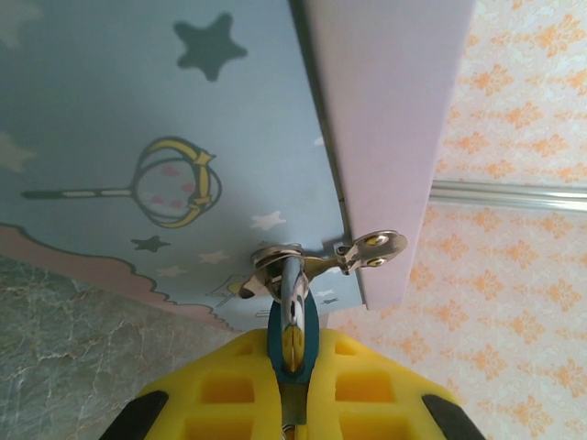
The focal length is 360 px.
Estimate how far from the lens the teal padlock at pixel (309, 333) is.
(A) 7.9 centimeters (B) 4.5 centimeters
(A)
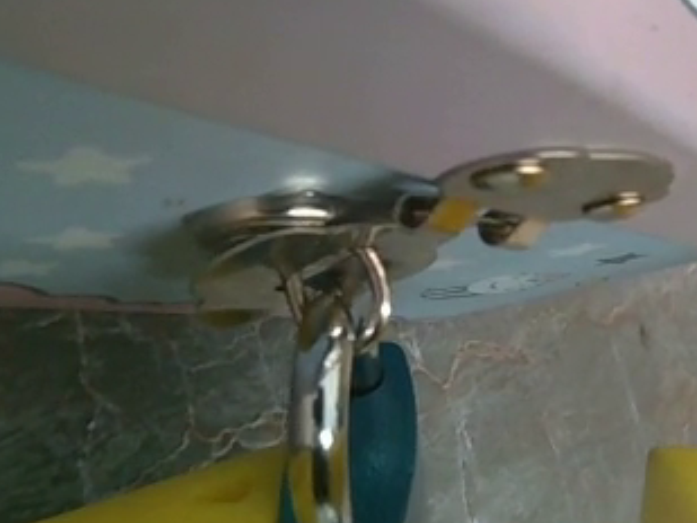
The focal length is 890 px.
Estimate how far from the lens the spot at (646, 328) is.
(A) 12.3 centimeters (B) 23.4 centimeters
(B)
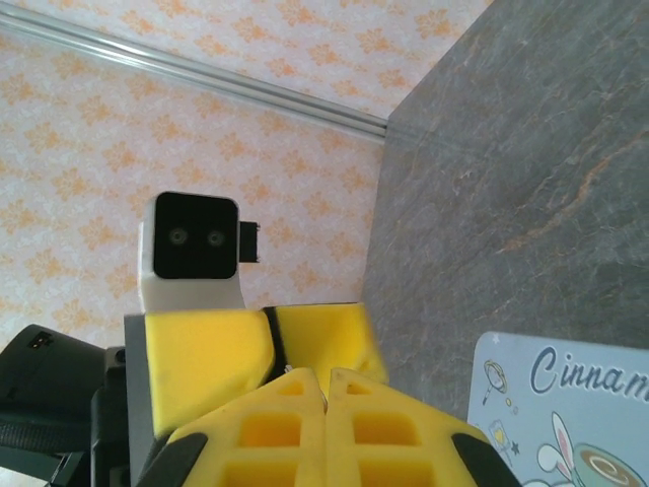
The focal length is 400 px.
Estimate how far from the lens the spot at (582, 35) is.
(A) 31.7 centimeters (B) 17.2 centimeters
(A)
